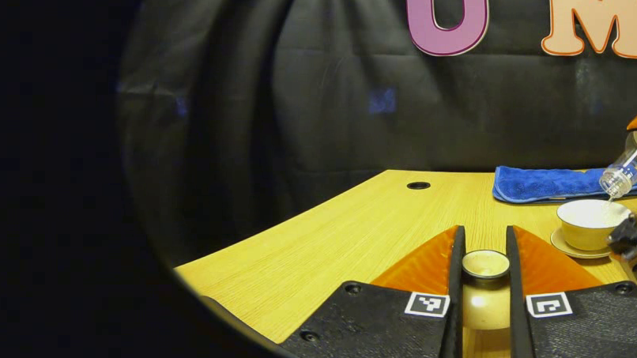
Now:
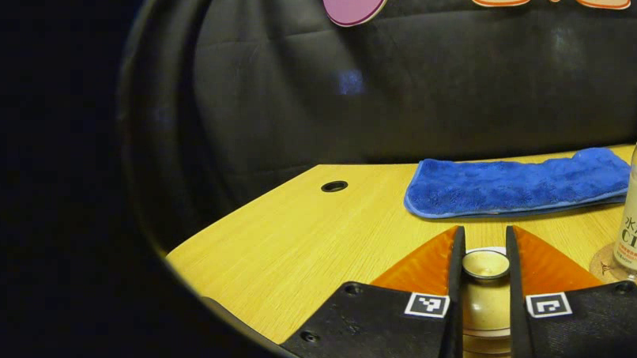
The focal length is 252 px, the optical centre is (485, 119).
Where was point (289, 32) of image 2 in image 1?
[375, 51]
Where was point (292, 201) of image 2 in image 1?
[380, 195]
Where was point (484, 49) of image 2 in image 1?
[545, 86]
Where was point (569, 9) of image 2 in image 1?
[608, 58]
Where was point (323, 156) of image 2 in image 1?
[394, 162]
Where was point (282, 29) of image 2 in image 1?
[368, 47]
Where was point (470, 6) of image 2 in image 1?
[539, 53]
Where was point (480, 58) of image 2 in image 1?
[542, 93]
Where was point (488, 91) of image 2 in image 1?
[546, 118]
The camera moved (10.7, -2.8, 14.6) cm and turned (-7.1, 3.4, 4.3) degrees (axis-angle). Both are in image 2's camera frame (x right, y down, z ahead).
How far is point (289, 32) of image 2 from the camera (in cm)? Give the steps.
Match in image 1: (375, 51)
Lens distortion: too large to triangulate
Estimated depth ≈ 42.7 cm
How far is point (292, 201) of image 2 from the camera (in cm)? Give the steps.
Match in image 1: (380, 195)
Lens distortion: too large to triangulate
Estimated depth ≈ 32.0 cm
